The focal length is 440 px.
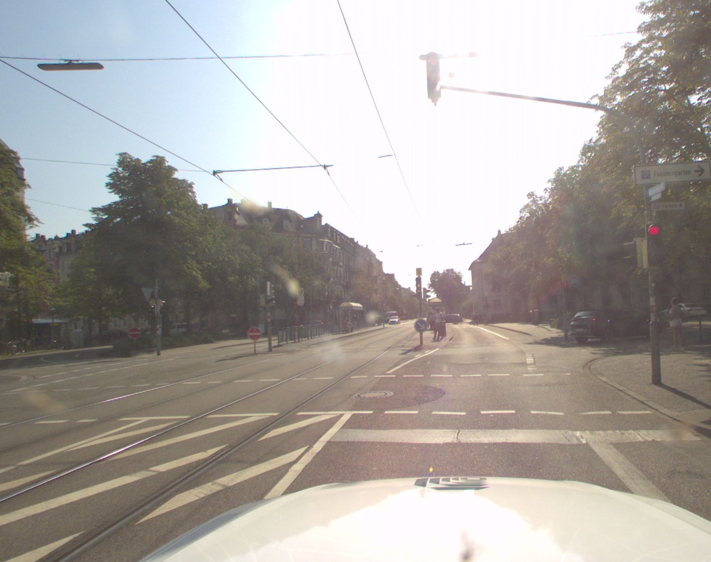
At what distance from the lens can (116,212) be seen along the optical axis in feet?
106

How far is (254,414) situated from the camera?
730 cm

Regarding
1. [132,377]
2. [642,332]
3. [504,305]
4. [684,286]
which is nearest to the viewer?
[132,377]

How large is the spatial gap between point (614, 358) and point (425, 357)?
6160 millimetres

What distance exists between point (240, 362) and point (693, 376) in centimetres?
1507

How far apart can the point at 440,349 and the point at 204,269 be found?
2478 centimetres

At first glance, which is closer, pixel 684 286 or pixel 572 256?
pixel 572 256

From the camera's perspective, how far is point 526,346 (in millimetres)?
17667

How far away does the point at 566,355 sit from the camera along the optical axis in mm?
13373

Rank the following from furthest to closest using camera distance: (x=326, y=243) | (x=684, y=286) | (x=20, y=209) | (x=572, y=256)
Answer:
(x=326, y=243), (x=684, y=286), (x=20, y=209), (x=572, y=256)

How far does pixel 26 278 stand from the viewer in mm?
37155

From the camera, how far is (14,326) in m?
47.6

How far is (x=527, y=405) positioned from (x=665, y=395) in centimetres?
240

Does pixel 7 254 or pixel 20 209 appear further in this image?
pixel 20 209

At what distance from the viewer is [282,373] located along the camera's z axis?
13.2 meters

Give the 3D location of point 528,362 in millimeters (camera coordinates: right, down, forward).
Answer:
(5137, 2373, 12174)

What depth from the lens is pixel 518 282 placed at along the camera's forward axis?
55141 millimetres

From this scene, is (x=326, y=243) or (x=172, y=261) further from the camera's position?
(x=326, y=243)

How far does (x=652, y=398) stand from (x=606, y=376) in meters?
2.66

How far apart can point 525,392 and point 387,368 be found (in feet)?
17.3

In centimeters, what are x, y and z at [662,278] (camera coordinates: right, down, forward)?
(3949, -54, 5038)

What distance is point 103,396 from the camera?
1109 cm

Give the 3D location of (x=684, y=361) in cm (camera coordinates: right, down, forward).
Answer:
(820, 195, 955)
